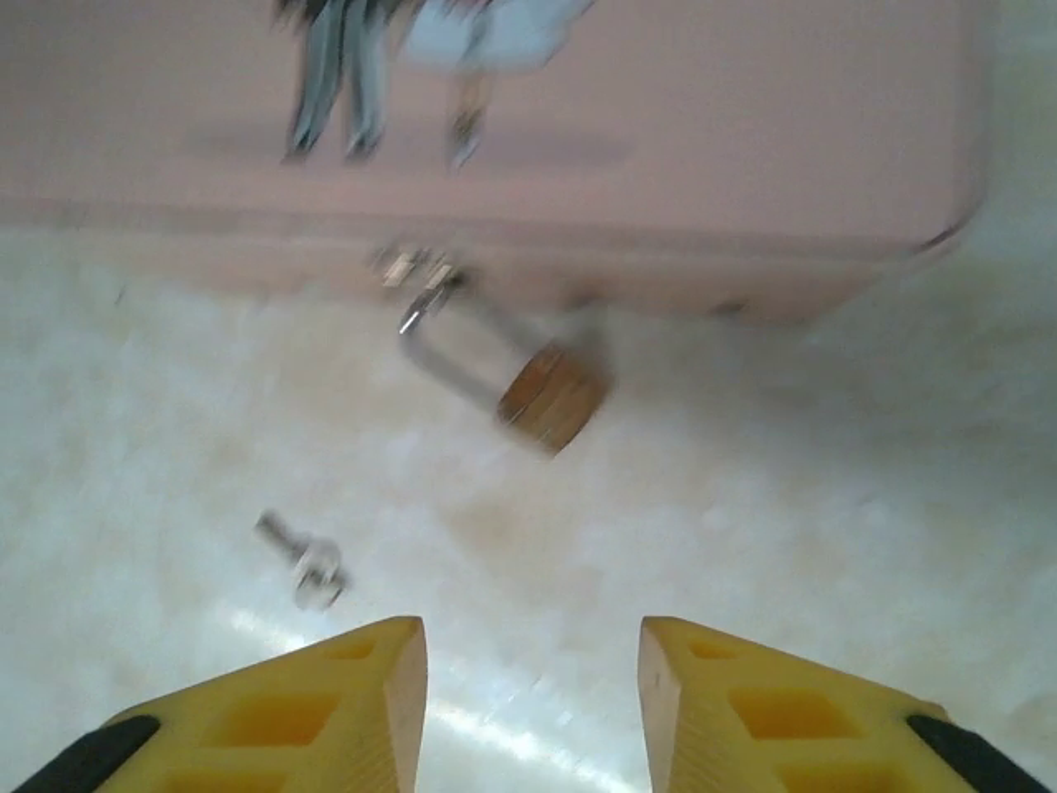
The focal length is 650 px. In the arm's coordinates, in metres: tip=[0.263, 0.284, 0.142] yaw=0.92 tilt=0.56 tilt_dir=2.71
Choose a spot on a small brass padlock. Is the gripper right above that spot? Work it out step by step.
Small brass padlock: at (555, 395)
Where the gripper would land: (579, 543)
Gap right in the picture ~ -0.006 m
Gap up in the picture ~ 0.049 m
Picture right, in the arm's axes = (cos(yaw), sin(yaw)) = (cos(0.92), sin(0.92)) = (0.606, 0.796)
Picture up, in the arm's axes = (-sin(yaw), cos(yaw)) = (-0.796, 0.606)
Move = gap right * picture right + gap up * picture up = -0.006 * (0.606, 0.796) + 0.049 * (-0.796, 0.606) = (-0.043, 0.025) m
Goal = tip + move = (0.263, 0.284) + (-0.043, 0.025) = (0.220, 0.309) m
Length of the move = sqrt((-0.043)**2 + 0.025**2) = 0.050 m
Lined up (within 0.02 m)? 0.050 >= 0.02, so no
